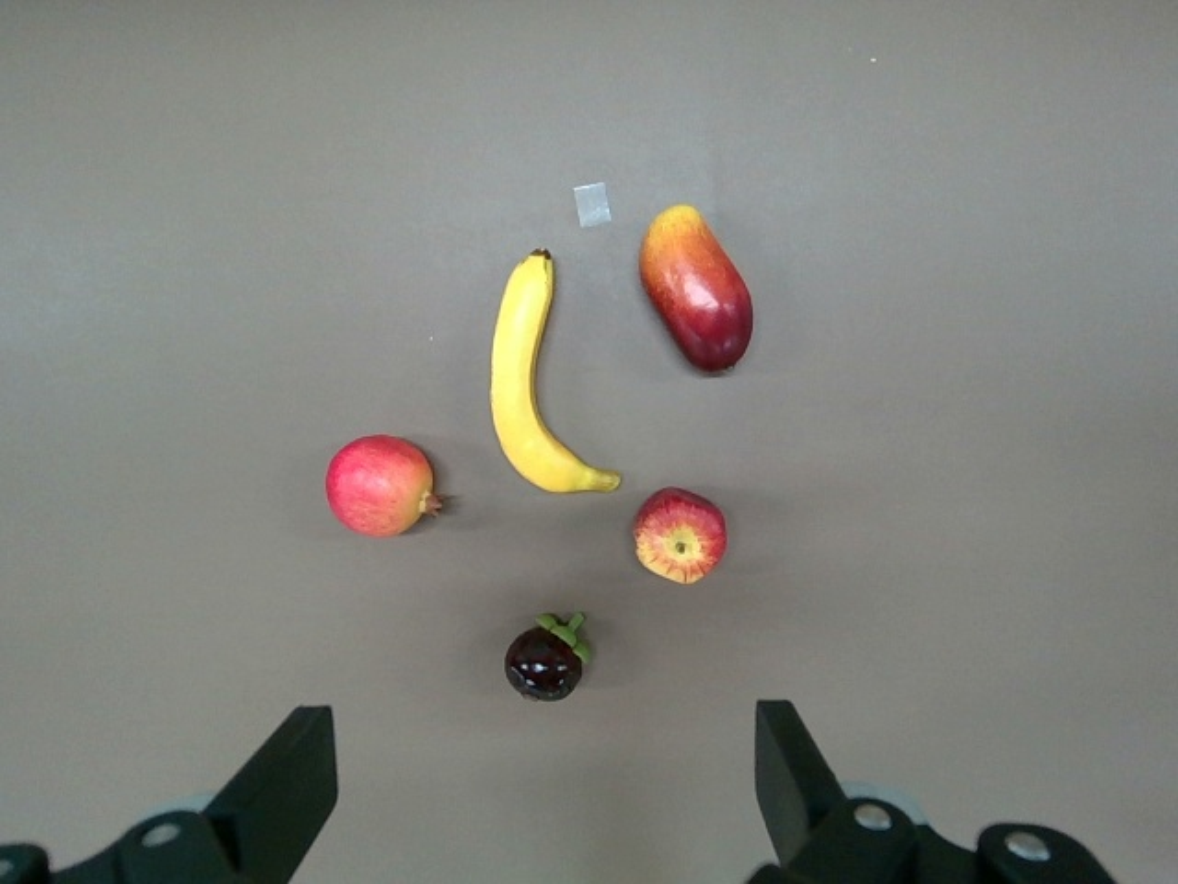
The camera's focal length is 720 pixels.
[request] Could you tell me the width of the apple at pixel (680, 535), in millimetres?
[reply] 69 millimeters
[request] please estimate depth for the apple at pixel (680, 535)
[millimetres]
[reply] 515 millimeters
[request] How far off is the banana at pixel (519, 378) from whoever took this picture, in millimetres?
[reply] 534 millimeters
